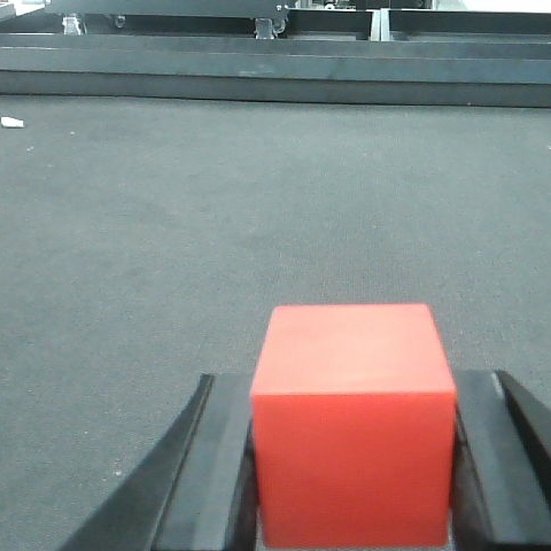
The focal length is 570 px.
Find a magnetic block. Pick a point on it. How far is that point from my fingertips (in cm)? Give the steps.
Where the fingertips would meet: pixel (347, 396), depth: about 12.0 cm
Magnetic block: pixel (352, 426), depth: about 10.1 cm
Forward = object depth - fingertip depth = 10.1 - 12.0 = -1.9 cm
Right of the fingertips: about 0.1 cm
Down from the fingertips: about 0.1 cm
Distance = sqrt(forward^2 + right^2 + down^2) = sqrt((-1.9)^2 + 0.1^2 + 0.1^2) = 1.9 cm
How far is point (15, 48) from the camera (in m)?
0.97
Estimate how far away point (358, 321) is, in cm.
11.8
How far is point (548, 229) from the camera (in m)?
0.62
